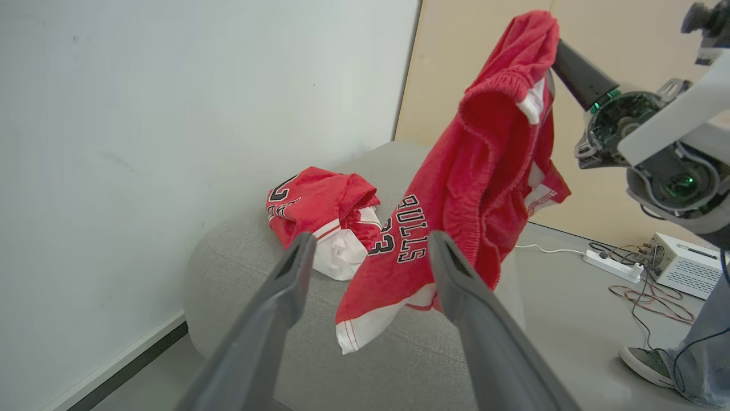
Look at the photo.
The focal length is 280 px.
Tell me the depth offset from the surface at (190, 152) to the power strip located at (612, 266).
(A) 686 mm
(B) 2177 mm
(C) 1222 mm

A

